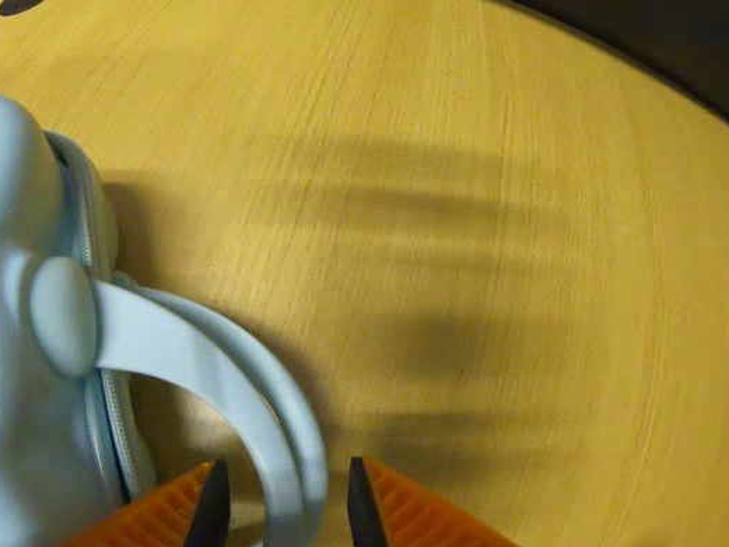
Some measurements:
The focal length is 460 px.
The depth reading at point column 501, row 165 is twenty-two centimetres.
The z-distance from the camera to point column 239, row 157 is twenty centimetres.
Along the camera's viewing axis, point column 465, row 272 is twenty centimetres out.
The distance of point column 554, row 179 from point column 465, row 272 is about nine centimetres.
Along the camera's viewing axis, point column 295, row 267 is nineteen centimetres out.
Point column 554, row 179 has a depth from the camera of twenty-three centimetres.
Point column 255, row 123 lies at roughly twenty-one centimetres from the camera.
